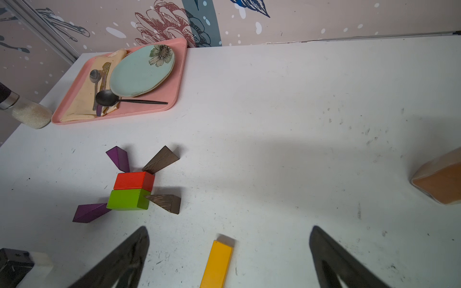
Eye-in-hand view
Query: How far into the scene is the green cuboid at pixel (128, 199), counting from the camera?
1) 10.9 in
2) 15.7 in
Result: 1)
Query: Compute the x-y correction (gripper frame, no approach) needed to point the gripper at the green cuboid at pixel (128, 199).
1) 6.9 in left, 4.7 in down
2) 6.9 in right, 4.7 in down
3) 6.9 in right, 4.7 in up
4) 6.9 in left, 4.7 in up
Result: 1)
